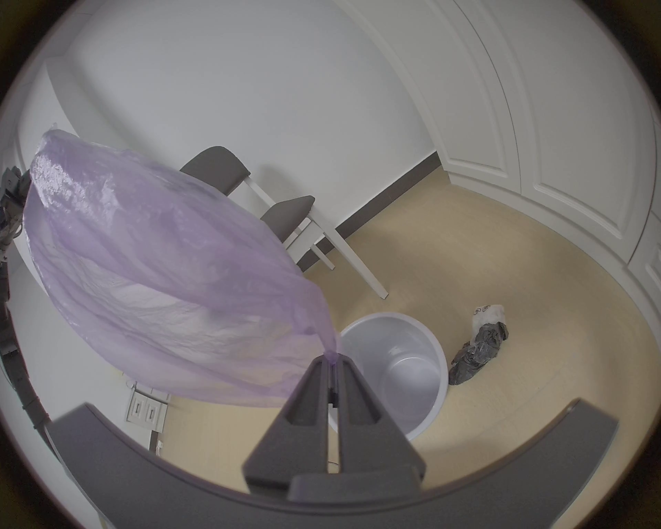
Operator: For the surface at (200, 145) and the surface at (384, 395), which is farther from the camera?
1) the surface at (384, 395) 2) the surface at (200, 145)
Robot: 2)
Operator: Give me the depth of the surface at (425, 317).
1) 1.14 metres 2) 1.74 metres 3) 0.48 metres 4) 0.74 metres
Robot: 3)
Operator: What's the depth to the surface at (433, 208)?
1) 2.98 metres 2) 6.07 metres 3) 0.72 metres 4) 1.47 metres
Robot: 3)
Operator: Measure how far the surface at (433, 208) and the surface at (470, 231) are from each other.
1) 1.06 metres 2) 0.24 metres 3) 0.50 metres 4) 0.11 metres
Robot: 2)
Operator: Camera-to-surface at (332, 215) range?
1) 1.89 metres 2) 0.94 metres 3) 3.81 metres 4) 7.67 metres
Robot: 2)
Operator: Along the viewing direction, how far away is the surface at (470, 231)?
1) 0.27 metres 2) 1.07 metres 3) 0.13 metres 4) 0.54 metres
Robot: 4)
